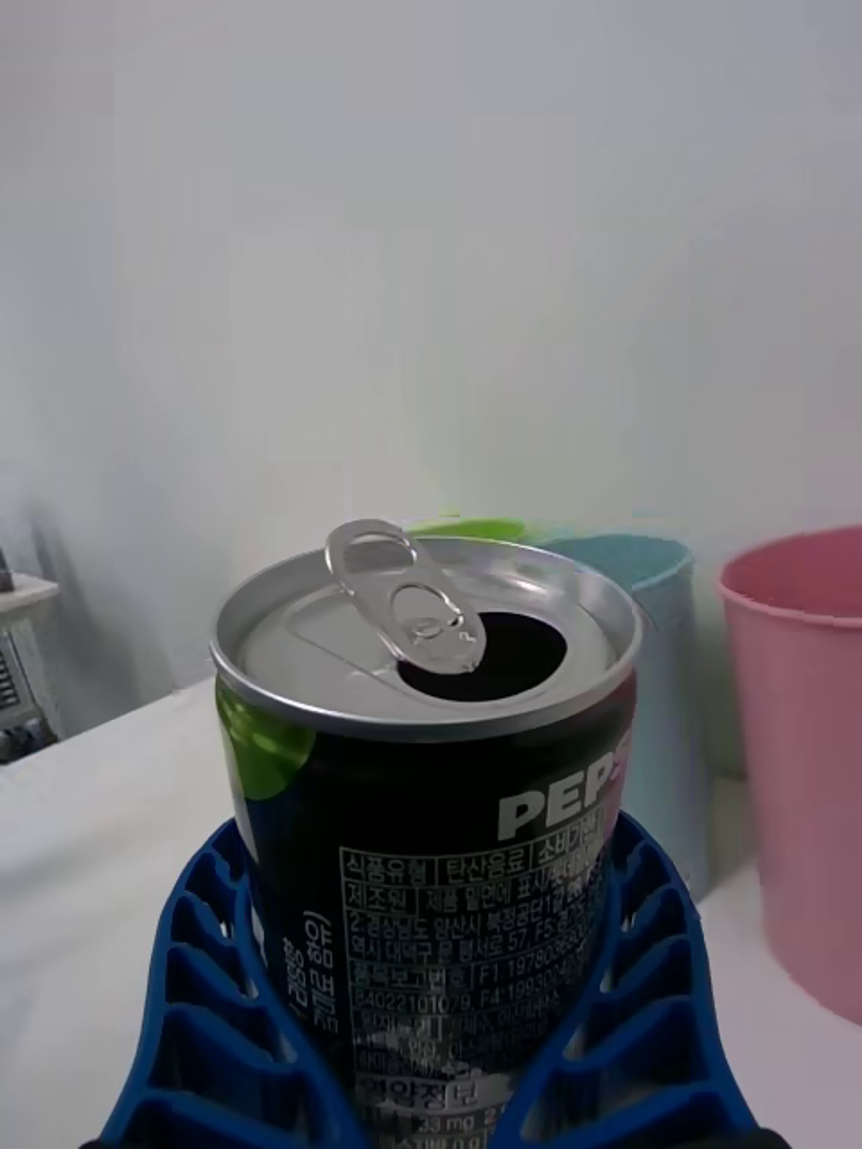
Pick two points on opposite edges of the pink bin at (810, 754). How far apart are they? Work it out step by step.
Real span ≈ 24.3 cm
Opposite edges: (790, 537), (790, 977)
Span in pixels = 977 - 537 = 440 px
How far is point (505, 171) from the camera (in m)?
0.547
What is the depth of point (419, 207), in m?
0.621
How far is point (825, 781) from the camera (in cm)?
31.6
